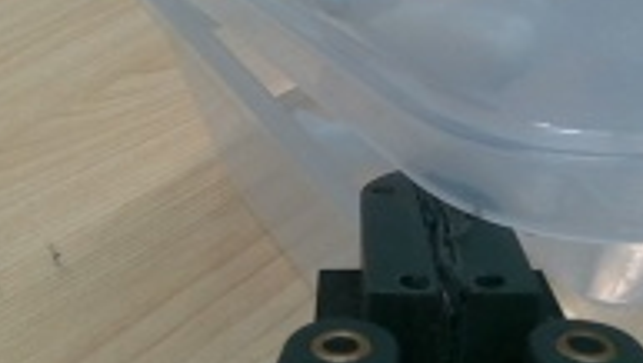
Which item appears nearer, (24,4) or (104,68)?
(104,68)

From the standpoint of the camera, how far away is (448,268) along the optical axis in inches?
3.49

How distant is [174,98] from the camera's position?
0.968ft

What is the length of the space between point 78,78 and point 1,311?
10.8 cm

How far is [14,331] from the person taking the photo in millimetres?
241

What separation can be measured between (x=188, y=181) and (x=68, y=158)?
0.170 feet

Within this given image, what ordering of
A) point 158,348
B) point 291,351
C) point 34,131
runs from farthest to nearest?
point 34,131 > point 158,348 > point 291,351

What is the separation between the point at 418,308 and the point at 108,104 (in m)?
0.242

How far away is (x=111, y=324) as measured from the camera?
0.238 meters

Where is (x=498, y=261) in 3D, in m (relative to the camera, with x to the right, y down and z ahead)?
(0.022, 0.010, 0.088)

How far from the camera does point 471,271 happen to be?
8.6cm

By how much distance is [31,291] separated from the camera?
249 mm

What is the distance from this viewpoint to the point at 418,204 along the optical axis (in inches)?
4.31

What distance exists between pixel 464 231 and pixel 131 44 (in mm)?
251

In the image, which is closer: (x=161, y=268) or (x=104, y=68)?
(x=161, y=268)

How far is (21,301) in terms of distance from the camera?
0.247 metres

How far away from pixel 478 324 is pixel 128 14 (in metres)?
0.285

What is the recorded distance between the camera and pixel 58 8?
33.9 cm

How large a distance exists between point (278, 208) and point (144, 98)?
0.087 meters

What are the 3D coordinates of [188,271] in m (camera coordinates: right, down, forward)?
(-0.045, 0.030, 0.246)

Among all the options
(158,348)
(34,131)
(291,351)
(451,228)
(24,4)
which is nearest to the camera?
(291,351)

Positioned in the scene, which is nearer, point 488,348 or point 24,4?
point 488,348

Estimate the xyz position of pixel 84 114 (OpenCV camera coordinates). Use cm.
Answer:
(-9.5, -2.7, 29.6)
